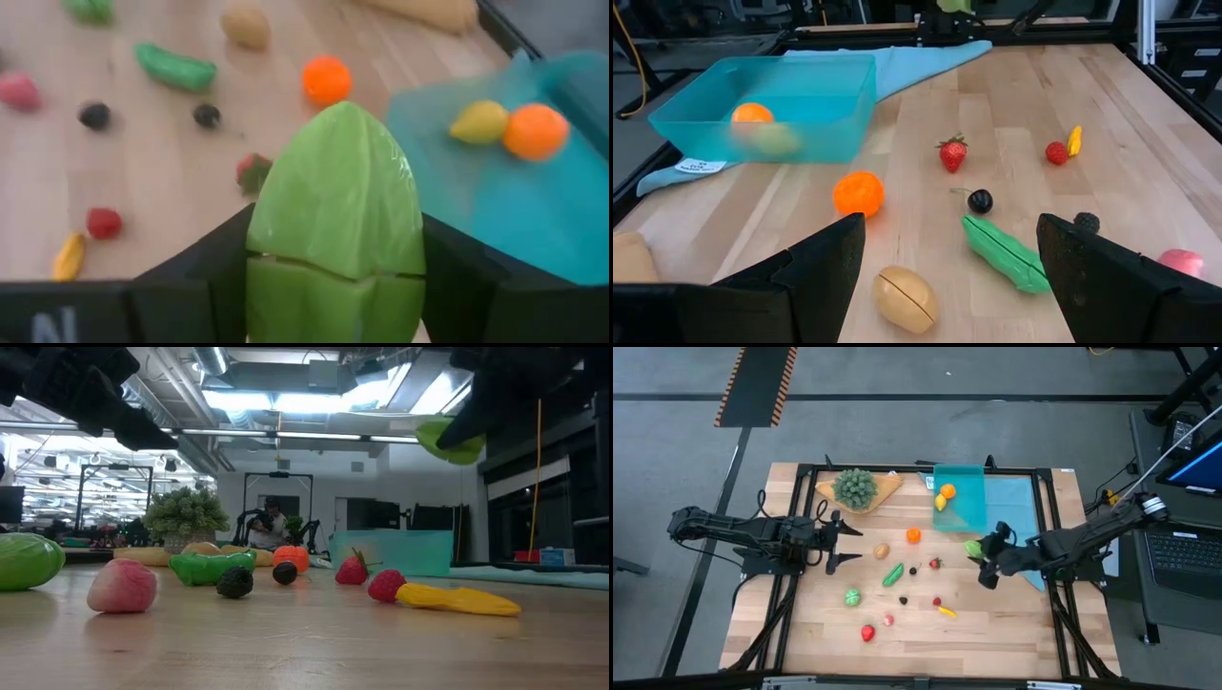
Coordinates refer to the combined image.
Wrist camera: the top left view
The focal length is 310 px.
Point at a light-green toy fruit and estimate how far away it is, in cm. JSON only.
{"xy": [335, 203], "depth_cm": 7.9}
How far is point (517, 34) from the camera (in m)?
0.403
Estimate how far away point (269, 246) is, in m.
0.079
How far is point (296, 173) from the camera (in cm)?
8.4
